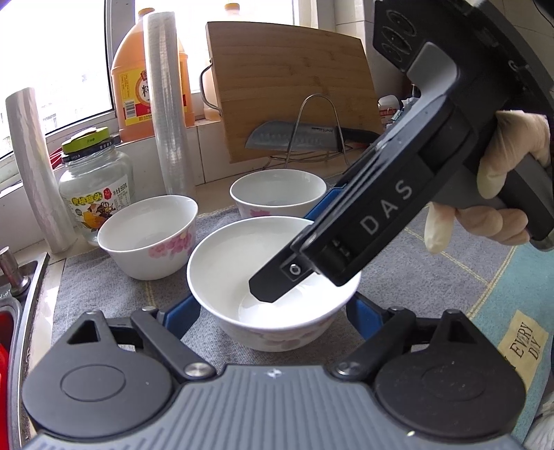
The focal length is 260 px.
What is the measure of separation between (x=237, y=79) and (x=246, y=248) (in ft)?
0.968

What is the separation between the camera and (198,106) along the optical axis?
475 millimetres

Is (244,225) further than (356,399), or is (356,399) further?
(244,225)

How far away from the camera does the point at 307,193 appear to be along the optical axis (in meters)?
0.320

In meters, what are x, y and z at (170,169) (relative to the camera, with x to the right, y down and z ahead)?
(-0.148, -0.090, 0.341)

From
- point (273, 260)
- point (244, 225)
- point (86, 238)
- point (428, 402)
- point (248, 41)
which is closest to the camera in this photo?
point (428, 402)

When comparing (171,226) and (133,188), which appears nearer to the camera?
(171,226)

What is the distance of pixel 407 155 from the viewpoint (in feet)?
0.216

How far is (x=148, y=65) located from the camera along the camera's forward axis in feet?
0.848

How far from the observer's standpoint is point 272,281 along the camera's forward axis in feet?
0.388

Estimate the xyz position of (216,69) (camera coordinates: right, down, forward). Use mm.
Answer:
(-88, -248, 331)

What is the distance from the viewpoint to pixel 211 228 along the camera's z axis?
1.031 ft

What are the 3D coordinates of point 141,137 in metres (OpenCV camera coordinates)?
(-0.222, -0.159, 0.369)

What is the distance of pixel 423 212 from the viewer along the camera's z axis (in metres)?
0.336

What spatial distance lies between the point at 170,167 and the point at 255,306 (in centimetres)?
25.8

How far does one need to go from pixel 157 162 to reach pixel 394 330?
425 mm

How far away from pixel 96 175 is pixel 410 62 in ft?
1.099

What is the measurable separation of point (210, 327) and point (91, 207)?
22.2 cm

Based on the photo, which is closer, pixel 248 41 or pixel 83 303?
pixel 83 303

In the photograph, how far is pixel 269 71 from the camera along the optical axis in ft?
1.210

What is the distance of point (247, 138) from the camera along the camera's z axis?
0.374 meters

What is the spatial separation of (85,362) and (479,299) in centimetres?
29.0

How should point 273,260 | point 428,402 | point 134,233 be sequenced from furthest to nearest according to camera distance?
point 134,233, point 273,260, point 428,402
